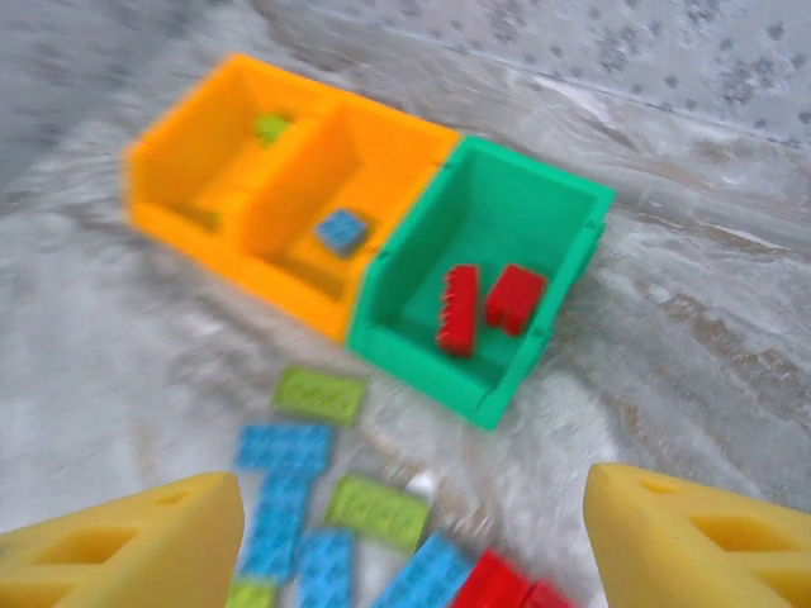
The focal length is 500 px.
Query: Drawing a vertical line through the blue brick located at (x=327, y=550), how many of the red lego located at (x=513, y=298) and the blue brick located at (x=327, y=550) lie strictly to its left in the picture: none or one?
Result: None
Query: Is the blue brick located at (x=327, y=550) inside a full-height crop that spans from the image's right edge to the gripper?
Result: No
